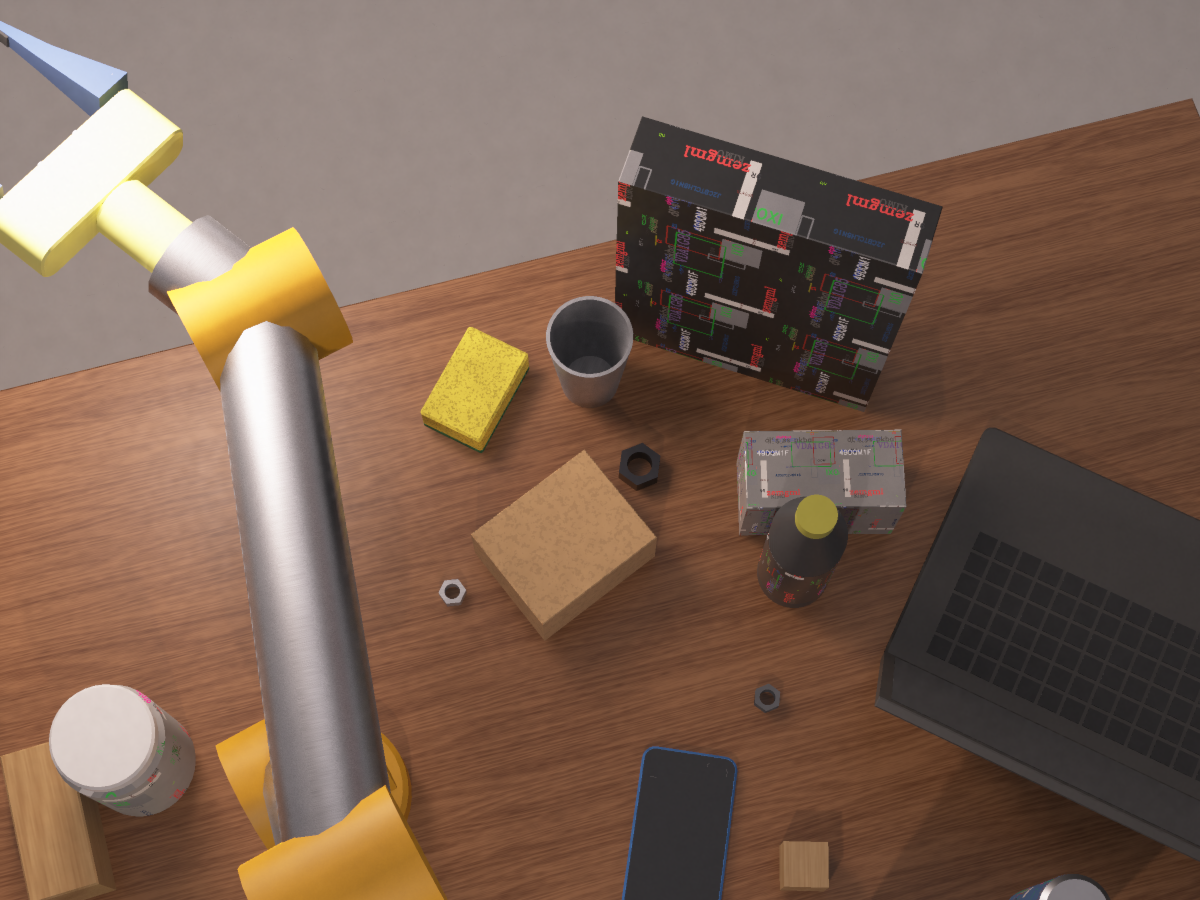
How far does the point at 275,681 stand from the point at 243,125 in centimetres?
156.2

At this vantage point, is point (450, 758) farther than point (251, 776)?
Yes

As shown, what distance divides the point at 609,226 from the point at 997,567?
3.630ft

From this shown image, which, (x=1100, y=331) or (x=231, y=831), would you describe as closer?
(x=231, y=831)

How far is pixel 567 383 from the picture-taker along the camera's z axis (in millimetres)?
1499

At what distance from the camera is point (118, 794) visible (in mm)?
1342

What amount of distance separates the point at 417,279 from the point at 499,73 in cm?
32.4

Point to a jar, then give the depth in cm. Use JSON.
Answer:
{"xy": [122, 750], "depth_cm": 133.2}

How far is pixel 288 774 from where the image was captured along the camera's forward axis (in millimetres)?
1086

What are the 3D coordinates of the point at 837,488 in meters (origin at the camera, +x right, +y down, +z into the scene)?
(0.185, 0.030, 1.451)

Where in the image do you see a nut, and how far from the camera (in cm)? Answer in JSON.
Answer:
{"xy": [452, 584], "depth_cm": 150.2}

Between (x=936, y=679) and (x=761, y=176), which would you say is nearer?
(x=761, y=176)

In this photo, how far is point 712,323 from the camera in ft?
4.870

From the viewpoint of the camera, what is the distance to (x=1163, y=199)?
5.309ft

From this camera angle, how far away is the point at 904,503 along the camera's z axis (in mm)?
1448

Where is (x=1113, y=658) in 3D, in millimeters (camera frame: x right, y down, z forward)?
(409, 166, 1480)

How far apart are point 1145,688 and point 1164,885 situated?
152mm

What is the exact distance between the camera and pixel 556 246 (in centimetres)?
248.0

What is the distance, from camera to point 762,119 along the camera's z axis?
253.9cm
